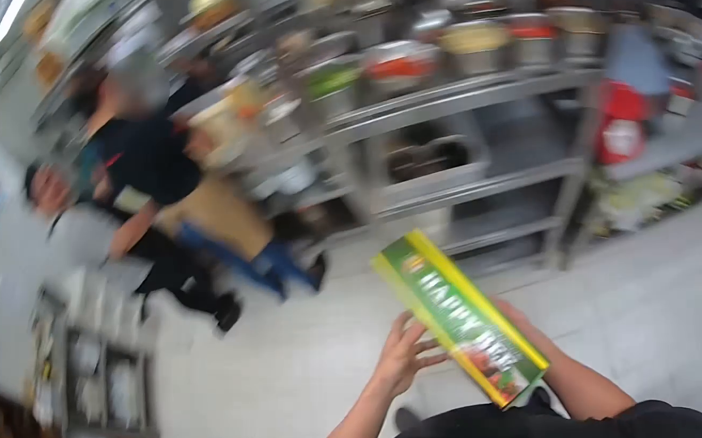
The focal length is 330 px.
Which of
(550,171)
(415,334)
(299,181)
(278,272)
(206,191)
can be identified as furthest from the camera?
(278,272)

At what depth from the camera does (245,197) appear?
1.352 meters

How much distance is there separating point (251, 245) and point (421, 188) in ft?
2.980

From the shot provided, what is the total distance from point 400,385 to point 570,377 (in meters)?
0.271

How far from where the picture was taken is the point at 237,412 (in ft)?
5.316

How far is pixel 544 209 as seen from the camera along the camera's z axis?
0.997 meters

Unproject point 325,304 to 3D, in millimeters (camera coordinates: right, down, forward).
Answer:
(-157, 483, 1840)

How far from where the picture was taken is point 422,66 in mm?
556

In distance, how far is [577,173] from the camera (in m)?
0.735

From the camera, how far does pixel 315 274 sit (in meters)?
1.888

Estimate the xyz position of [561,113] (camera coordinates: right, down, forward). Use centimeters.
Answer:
(61.8, -32.1, 80.1)

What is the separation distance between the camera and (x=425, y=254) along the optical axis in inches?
21.25

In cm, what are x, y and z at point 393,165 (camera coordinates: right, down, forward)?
(10.6, -13.5, 81.6)

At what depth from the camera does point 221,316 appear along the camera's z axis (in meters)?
1.940

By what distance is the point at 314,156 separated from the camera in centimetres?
137.4

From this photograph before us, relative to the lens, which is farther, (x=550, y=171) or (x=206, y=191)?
(x=206, y=191)

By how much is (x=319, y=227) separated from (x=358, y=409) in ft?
4.881

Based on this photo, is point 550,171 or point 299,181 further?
point 299,181

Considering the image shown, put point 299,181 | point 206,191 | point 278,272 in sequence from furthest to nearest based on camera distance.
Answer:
point 278,272, point 299,181, point 206,191

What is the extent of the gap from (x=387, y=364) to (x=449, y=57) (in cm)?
54.6

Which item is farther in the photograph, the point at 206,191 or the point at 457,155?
the point at 206,191

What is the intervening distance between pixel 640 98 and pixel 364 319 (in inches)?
66.45

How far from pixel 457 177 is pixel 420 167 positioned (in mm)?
94
